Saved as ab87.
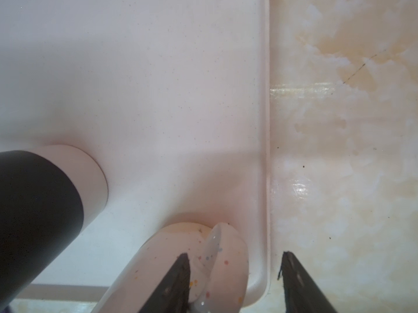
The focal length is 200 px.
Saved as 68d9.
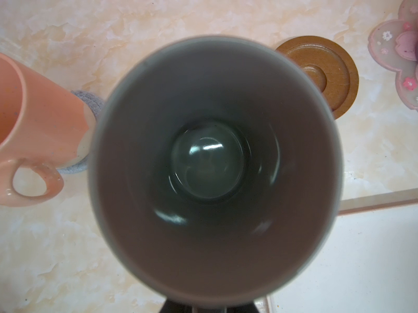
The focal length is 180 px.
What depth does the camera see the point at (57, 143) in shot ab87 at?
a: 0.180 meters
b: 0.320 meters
a
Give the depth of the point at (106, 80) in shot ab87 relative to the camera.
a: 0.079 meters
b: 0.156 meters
b
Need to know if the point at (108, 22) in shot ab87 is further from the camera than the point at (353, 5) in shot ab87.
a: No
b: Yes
b
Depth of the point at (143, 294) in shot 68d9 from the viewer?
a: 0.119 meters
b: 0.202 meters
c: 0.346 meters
b
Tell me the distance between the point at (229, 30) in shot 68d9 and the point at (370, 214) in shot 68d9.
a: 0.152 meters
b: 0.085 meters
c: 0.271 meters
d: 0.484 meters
c
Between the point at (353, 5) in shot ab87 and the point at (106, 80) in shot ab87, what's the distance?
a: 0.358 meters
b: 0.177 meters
b
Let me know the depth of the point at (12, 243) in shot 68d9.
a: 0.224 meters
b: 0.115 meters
a
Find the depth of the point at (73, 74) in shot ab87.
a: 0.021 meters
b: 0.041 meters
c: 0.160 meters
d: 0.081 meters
c
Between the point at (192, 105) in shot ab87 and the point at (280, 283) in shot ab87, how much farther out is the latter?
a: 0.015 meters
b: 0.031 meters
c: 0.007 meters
b
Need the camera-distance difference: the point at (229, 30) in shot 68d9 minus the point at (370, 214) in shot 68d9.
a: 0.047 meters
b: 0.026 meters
a
